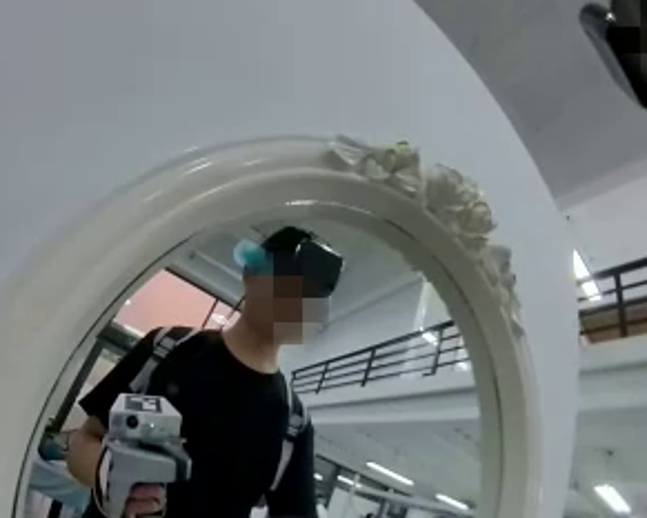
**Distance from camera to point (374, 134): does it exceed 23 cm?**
Yes.

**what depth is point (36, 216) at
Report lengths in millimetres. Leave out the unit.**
167

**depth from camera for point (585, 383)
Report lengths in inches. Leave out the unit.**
86.0

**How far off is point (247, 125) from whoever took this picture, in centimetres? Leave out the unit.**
27.7

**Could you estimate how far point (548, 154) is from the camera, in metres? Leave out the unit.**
3.899

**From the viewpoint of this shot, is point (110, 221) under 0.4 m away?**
Yes.

